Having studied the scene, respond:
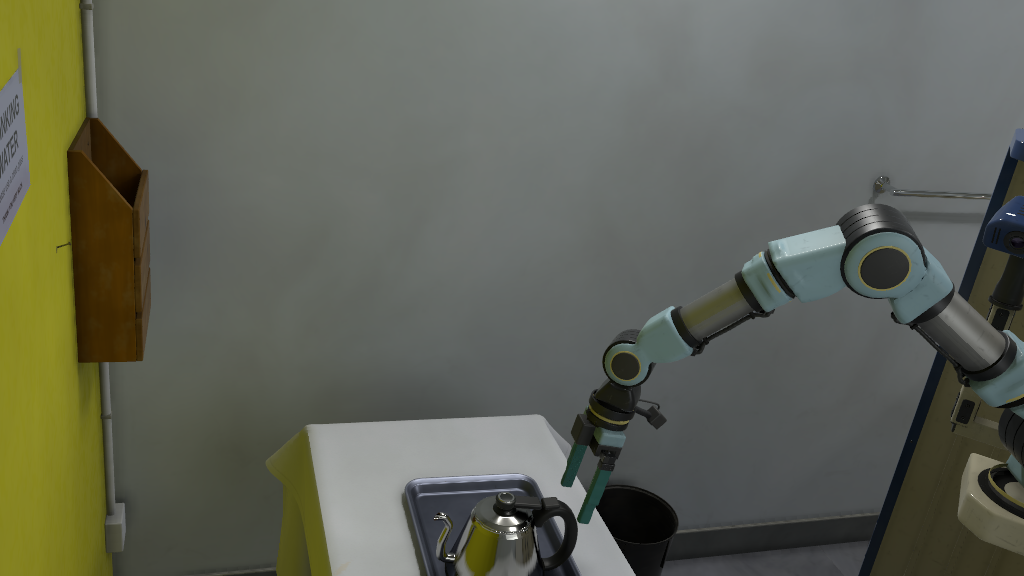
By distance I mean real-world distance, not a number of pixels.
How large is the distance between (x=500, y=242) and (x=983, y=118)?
1321 millimetres

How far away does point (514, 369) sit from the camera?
7.392 feet

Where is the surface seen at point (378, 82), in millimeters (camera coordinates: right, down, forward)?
(-275, -423, 1866)

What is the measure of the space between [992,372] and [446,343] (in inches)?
49.28

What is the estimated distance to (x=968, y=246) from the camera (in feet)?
8.28

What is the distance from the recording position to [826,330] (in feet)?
8.20

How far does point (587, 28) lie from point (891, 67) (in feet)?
2.65

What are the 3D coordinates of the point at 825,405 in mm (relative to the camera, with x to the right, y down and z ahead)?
(904, 339, 2616)

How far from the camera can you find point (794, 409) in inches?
101.84

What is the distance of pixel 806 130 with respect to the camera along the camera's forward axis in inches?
87.19

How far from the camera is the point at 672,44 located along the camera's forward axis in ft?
6.63

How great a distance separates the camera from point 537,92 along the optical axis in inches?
77.74

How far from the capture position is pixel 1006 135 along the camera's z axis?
2402mm

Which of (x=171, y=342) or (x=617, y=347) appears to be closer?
(x=617, y=347)

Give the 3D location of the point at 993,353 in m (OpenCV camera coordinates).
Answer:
(0.632, 0.086, 1.190)

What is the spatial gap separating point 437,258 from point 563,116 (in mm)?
427

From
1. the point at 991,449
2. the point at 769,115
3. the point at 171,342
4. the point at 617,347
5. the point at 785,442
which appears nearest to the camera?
the point at 617,347

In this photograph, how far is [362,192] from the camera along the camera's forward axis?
6.405 ft

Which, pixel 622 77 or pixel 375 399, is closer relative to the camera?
pixel 622 77

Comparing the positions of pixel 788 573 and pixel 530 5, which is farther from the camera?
pixel 788 573

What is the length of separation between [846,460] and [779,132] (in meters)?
1.11

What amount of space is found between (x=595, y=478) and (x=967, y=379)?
1.731ft

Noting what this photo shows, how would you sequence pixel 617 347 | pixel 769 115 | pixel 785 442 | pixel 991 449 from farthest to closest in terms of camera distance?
pixel 785 442
pixel 769 115
pixel 991 449
pixel 617 347
